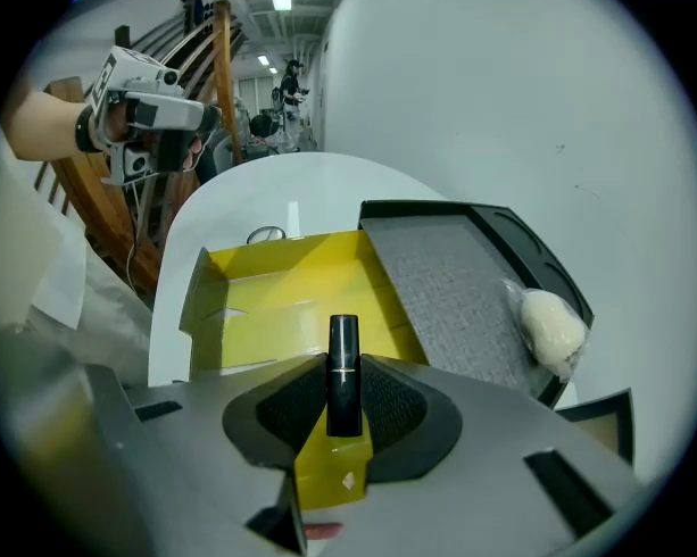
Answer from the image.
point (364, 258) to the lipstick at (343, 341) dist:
0.11m
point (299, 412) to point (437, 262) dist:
0.14m
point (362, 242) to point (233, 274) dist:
0.14m
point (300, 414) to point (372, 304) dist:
0.12m
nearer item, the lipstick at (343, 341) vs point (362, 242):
The lipstick at (343, 341)
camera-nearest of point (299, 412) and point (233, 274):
Point (299, 412)
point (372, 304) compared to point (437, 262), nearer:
Point (437, 262)
